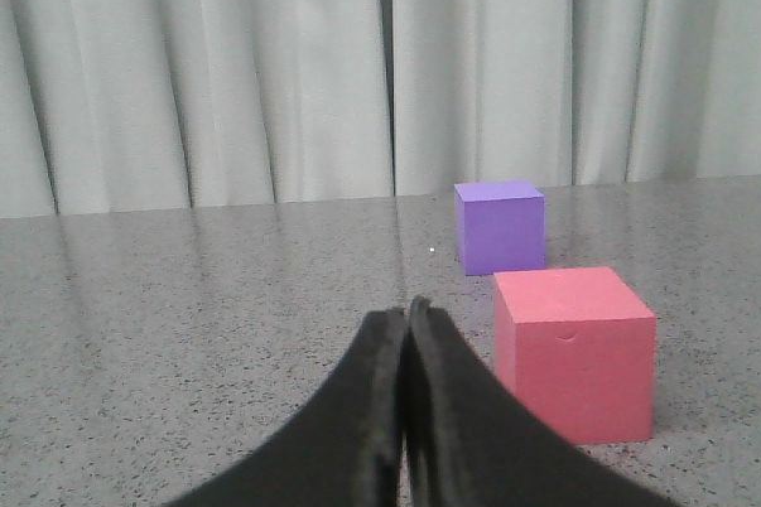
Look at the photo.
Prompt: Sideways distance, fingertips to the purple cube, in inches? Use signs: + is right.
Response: +2.9

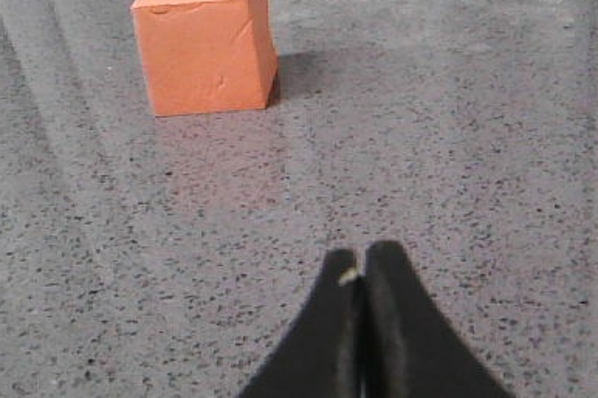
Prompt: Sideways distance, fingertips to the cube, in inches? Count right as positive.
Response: -3.1

